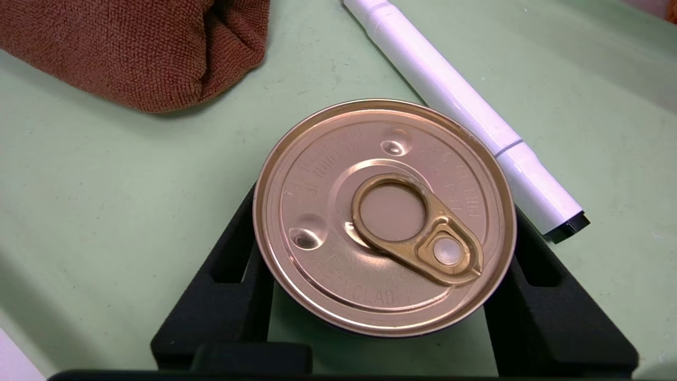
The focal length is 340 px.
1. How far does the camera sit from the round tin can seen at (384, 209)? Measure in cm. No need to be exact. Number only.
9
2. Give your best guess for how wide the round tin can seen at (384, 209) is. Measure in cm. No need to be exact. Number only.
7
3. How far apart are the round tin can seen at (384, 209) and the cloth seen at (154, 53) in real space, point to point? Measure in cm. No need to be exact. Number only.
9
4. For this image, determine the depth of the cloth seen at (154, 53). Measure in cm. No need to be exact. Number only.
11
